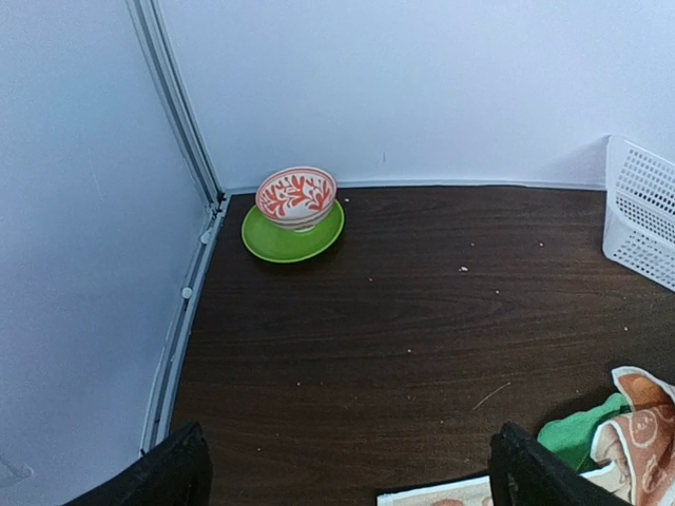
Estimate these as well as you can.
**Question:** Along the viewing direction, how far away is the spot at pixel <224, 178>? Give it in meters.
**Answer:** 0.606

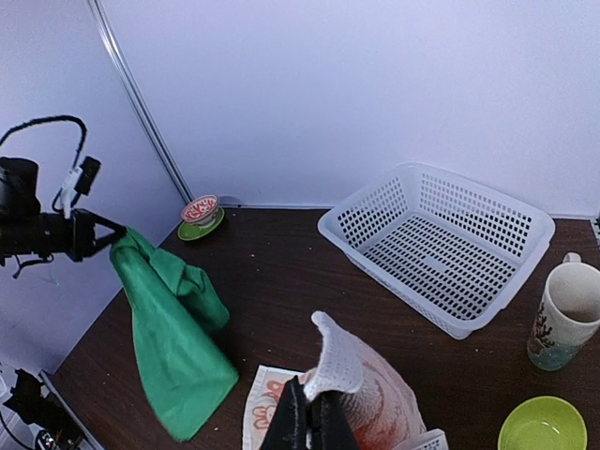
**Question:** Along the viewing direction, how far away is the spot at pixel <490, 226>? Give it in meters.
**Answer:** 0.512

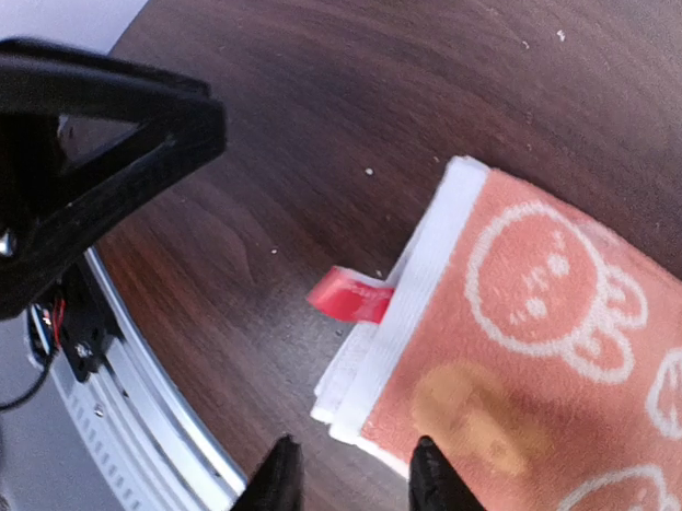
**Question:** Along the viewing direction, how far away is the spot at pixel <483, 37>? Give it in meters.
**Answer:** 0.159

